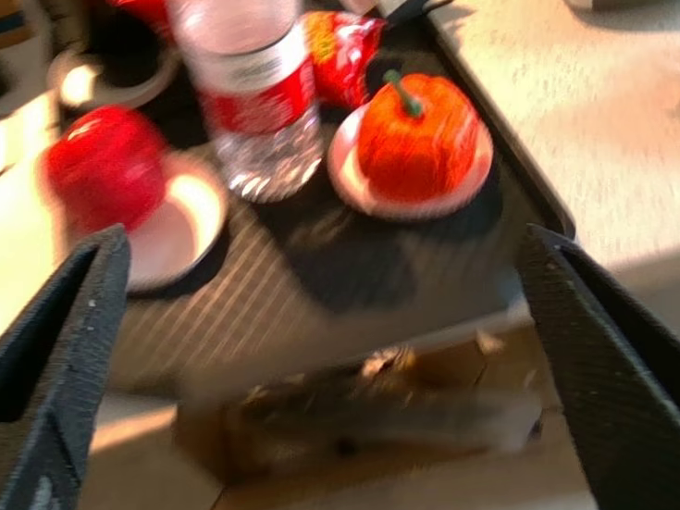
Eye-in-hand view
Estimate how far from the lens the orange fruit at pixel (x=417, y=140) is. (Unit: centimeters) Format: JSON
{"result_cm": 35.6}
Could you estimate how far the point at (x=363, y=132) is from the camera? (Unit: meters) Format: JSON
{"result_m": 0.376}
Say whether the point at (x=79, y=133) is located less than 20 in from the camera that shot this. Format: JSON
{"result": true}
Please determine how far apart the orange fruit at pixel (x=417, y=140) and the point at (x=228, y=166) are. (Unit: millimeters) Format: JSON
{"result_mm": 121}
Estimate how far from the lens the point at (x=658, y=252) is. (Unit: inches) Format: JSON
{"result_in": 14.8}
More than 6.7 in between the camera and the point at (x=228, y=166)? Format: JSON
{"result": true}
